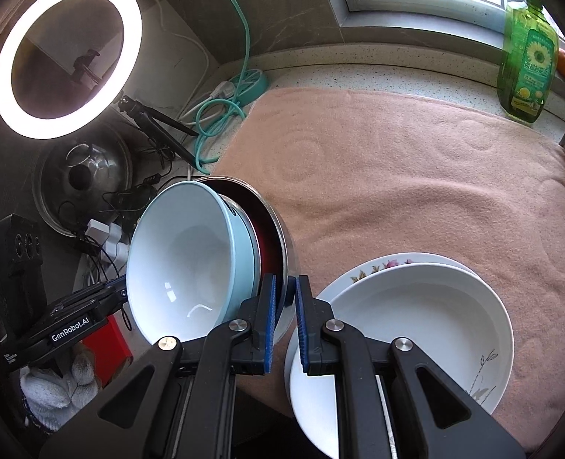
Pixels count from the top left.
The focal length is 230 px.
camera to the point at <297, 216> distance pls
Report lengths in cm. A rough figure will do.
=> Around 25 cm.
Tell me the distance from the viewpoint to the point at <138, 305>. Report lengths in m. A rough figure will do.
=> Around 0.14 m.
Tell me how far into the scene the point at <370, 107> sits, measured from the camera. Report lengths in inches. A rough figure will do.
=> Around 10 in.
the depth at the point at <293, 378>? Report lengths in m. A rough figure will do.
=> Around 0.15 m.
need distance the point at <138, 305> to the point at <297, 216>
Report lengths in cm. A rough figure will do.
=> Around 18 cm.
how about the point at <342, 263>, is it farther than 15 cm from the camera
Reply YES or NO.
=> YES.
